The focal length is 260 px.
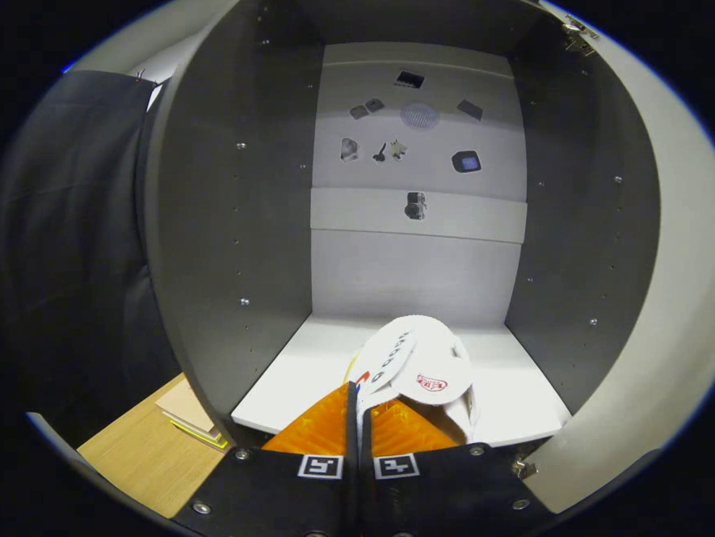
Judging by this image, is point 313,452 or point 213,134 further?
point 213,134

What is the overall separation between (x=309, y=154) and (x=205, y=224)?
0.244 m

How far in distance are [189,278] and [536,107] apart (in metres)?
0.471

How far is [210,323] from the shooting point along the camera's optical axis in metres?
0.180

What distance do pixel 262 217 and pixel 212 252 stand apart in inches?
3.40

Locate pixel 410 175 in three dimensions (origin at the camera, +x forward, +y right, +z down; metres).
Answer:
(0.363, 0.077, -0.156)

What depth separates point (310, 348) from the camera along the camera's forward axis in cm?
32.0

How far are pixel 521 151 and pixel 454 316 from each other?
0.328m

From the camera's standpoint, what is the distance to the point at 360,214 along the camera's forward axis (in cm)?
38.5

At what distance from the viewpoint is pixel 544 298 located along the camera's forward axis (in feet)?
0.909

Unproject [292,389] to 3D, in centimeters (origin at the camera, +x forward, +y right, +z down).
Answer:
(23.2, -6.5, 13.7)

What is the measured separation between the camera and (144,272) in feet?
2.304

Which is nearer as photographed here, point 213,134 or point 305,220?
point 213,134

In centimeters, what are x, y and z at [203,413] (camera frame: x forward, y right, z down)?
(35.2, -28.2, 30.0)

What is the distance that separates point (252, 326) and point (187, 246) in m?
0.123

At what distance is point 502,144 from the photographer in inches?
12.73

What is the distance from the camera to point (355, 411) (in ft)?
0.351

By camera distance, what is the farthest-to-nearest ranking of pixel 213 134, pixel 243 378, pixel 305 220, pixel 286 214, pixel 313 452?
pixel 305 220 > pixel 286 214 > pixel 243 378 > pixel 213 134 > pixel 313 452

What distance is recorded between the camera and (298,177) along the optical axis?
33.1 centimetres

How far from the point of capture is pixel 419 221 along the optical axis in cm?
37.5

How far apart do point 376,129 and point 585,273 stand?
356mm

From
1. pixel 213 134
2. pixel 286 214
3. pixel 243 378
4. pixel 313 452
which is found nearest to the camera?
pixel 313 452

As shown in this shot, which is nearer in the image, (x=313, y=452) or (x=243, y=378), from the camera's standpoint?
(x=313, y=452)
